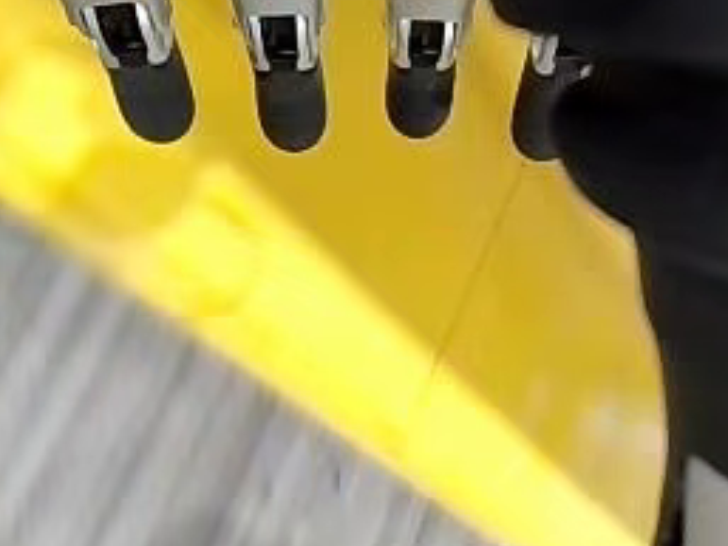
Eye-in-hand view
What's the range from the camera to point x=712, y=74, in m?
I'd estimate 0.058 m.

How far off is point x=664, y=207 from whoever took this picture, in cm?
Estimated at 6.3 cm.

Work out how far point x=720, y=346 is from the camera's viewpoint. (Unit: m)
That's 0.068 m.

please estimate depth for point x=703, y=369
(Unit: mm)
Point x=703, y=369 sits about 71 mm away.

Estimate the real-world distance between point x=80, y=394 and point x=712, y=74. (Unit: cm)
roughly 70.7 cm

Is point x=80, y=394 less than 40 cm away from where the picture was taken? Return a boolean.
False

